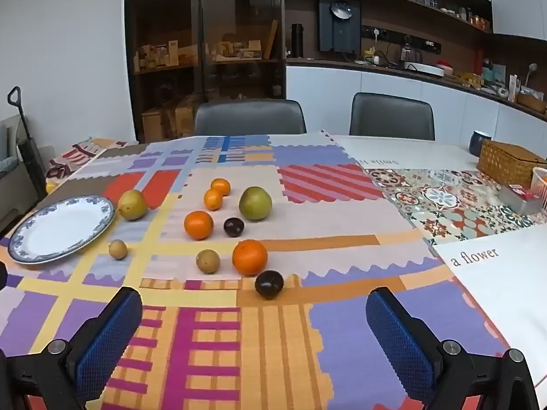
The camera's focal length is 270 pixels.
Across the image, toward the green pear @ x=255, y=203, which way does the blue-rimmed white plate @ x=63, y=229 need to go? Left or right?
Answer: right
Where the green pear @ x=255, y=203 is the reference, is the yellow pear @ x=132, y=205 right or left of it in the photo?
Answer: left
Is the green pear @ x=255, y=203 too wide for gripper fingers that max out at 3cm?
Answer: yes
